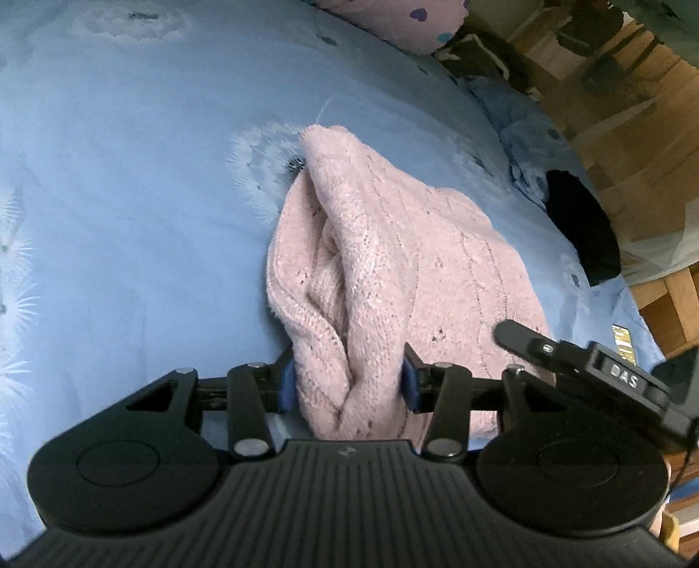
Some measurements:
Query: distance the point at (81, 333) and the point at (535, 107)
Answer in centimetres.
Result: 126.0 centimetres
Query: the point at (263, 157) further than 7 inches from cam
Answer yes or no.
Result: Yes
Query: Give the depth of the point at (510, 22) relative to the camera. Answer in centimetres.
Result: 103.0 centimetres
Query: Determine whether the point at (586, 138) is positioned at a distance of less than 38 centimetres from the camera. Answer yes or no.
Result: No
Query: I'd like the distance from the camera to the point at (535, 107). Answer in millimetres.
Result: 897 millimetres
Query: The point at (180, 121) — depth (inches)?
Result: 8.7 inches
